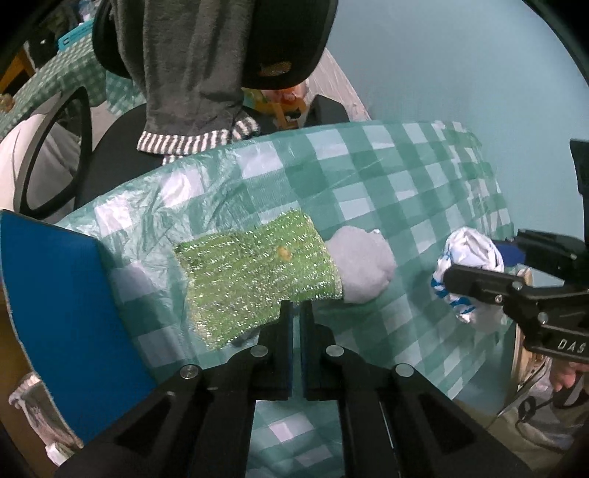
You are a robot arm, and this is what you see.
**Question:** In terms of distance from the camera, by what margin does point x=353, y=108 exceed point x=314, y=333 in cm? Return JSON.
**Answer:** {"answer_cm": 48.3}

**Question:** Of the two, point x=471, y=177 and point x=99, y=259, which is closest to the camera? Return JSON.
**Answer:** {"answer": "point x=99, y=259"}

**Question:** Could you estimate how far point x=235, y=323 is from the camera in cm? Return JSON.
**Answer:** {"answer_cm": 13.4}

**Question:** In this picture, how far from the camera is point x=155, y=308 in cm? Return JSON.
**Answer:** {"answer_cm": 15.1}

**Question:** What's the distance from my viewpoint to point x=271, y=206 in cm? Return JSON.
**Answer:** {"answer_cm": 18.3}

